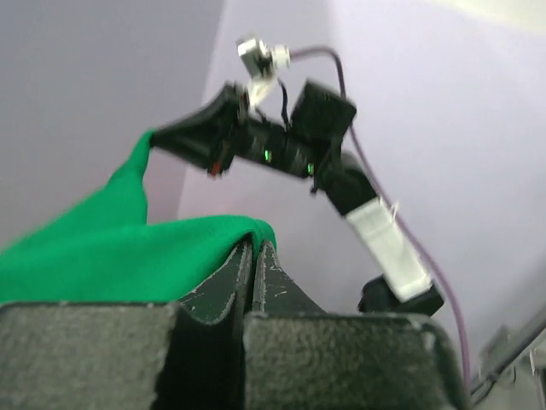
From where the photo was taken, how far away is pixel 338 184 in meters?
0.42

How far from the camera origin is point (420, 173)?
31.86 inches

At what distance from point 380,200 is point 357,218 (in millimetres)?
37

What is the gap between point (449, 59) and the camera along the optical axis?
726 millimetres

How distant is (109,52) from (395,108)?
669 millimetres

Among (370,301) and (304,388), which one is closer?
(304,388)

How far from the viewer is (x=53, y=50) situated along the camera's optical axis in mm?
640

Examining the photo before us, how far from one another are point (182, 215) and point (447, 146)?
864 mm

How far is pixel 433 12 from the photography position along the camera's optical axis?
0.72 metres

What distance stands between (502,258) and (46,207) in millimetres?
1074

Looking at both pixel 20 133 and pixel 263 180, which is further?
pixel 263 180

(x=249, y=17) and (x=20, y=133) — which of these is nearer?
(x=20, y=133)

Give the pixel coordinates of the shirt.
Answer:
(128, 256)

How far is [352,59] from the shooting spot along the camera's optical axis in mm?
822

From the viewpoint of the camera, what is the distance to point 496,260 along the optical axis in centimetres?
77.4

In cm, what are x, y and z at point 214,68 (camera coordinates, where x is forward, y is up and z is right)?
(100.8, 41.9, -17.3)

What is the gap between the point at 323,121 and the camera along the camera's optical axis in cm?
38.9

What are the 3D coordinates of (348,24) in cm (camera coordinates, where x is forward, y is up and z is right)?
(80.9, 44.6, 18.7)
